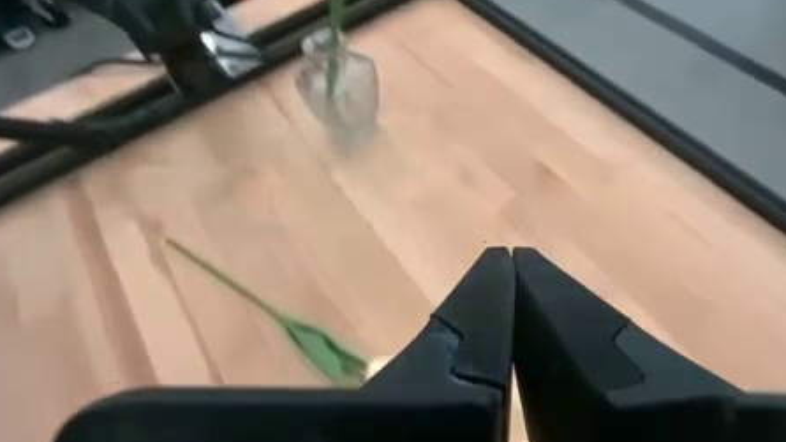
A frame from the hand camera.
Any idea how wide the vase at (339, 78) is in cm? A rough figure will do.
9 centimetres
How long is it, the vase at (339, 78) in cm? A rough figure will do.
13 centimetres
